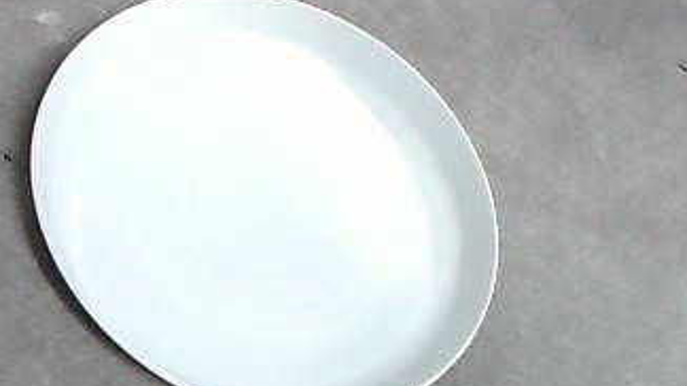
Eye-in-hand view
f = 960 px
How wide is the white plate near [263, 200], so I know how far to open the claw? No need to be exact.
Roughly 19cm.
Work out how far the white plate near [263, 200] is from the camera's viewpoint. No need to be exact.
The white plate near [263, 200] sits about 38cm away.
